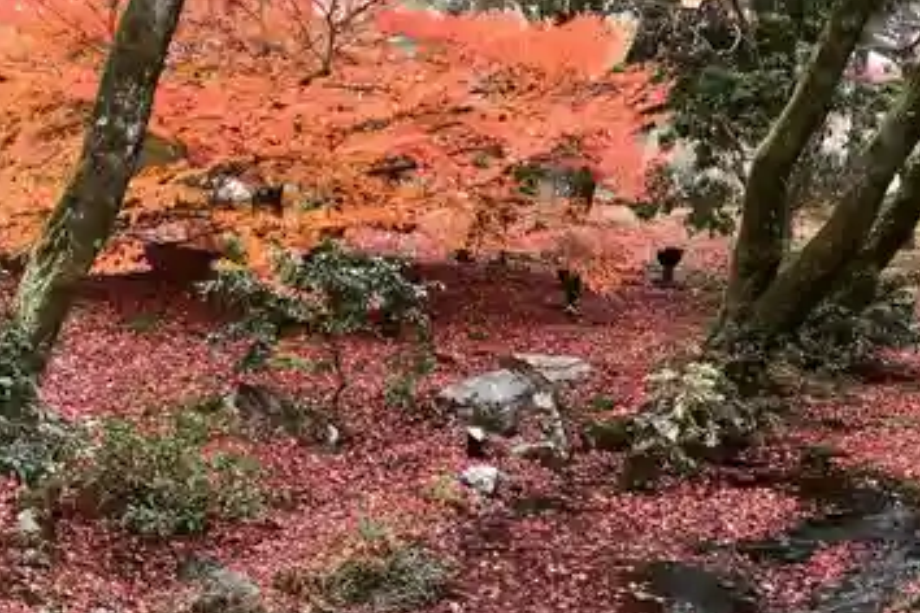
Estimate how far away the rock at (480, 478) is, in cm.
956.2
